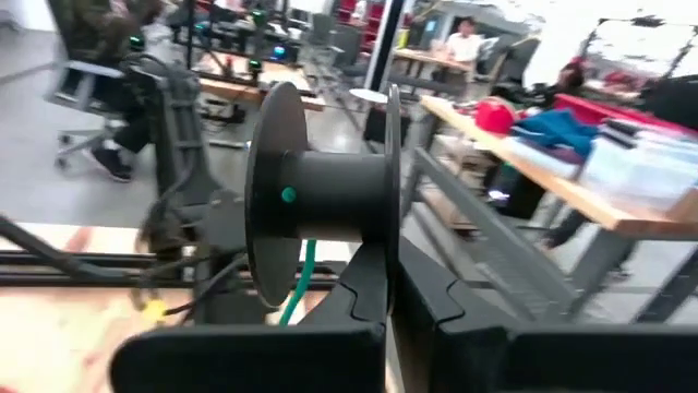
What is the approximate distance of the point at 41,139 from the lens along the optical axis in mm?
2570

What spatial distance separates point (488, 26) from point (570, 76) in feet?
6.155

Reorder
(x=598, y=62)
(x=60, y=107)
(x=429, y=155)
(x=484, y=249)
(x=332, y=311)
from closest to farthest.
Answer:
(x=332, y=311)
(x=484, y=249)
(x=429, y=155)
(x=60, y=107)
(x=598, y=62)

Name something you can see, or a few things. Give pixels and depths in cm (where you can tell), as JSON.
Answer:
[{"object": "cord", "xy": [299, 290]}, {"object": "spool", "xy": [326, 197], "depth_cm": 11.2}]

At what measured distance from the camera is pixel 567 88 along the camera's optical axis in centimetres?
340.5

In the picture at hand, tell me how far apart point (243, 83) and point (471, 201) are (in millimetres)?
1409

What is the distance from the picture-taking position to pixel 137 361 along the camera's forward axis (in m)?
0.034

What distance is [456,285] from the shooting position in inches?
2.81

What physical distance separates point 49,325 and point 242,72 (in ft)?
6.061

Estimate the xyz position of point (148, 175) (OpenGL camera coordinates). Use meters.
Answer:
(-1.405, 0.129, -2.486)

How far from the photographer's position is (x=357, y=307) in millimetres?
63

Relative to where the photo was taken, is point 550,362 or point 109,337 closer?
point 550,362

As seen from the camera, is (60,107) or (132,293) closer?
(132,293)

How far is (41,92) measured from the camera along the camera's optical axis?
332.3 centimetres

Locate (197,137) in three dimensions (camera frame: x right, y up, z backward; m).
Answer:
(-0.207, 0.078, -0.487)

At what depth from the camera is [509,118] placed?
1525 mm

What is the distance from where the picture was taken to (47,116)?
2.905 meters

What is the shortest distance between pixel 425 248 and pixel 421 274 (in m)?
2.530
